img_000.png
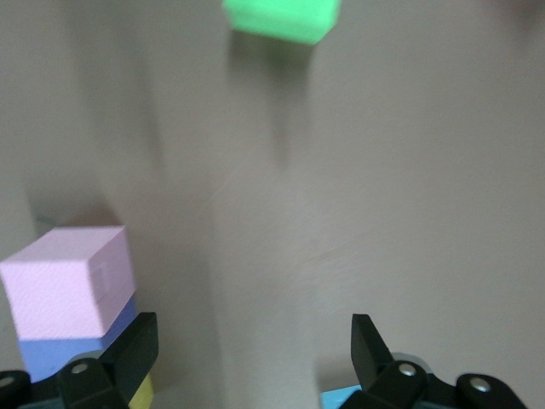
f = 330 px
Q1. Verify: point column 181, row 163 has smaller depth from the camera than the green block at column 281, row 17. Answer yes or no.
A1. no

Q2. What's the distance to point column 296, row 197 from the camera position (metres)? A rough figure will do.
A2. approx. 0.27m

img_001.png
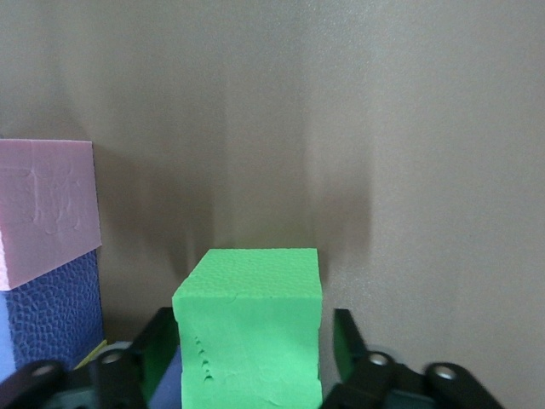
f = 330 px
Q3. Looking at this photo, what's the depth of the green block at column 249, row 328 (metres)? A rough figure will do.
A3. approx. 0.12m

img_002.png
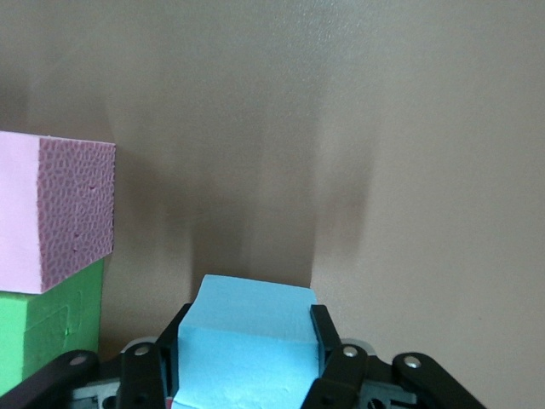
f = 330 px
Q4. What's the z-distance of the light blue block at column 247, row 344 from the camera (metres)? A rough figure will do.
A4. approx. 0.12m

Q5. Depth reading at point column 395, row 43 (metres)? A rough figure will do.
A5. approx. 0.17m

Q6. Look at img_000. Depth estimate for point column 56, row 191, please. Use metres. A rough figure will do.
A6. approx. 0.26m

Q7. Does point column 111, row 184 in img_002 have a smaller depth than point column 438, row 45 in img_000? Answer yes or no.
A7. yes

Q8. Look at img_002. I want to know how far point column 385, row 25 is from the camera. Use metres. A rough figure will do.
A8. approx. 0.17m

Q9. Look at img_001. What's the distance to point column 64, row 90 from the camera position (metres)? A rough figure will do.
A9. approx. 0.18m

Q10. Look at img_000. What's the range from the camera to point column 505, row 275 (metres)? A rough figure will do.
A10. approx. 0.30m

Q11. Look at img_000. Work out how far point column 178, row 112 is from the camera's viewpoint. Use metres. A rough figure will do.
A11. approx. 0.25m

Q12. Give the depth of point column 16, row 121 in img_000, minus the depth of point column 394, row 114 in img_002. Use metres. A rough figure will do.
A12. 0.07m

